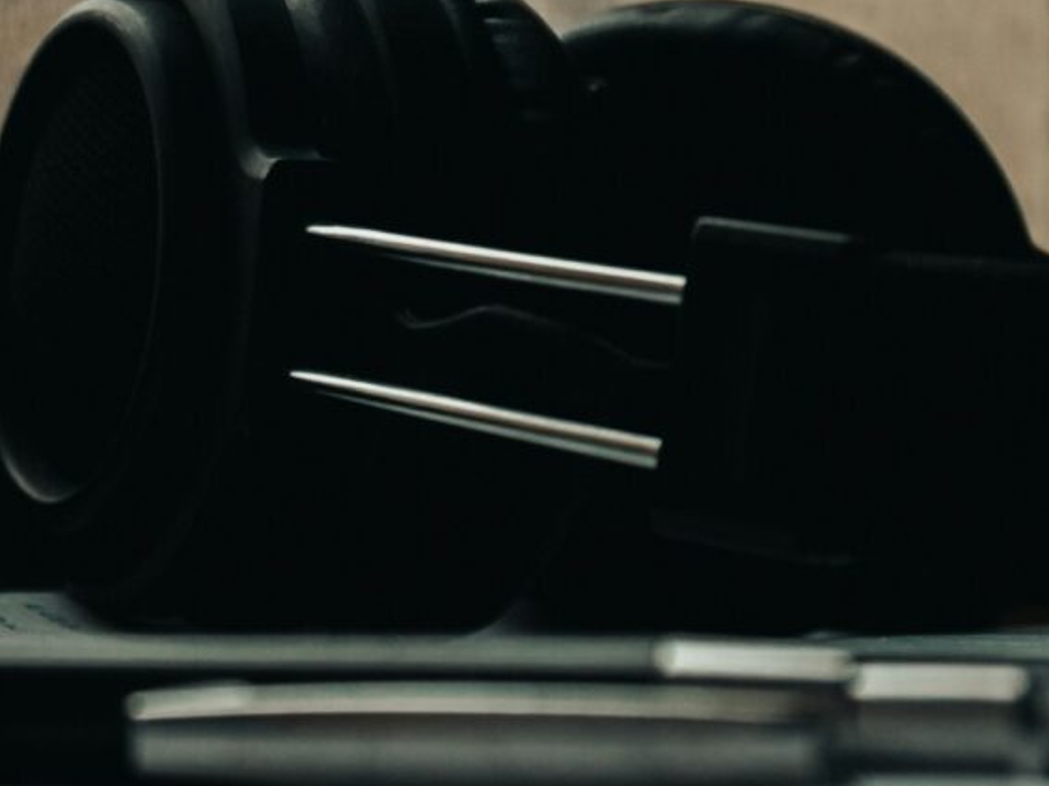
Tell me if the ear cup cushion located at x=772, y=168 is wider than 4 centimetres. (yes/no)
Yes.
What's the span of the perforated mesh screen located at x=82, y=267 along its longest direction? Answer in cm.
It's about 5.4 centimetres long.
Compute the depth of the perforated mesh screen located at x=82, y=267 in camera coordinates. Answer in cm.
36.6 centimetres from the camera.
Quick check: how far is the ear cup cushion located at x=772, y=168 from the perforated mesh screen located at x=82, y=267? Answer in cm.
Roughly 8.4 centimetres in a straight line.
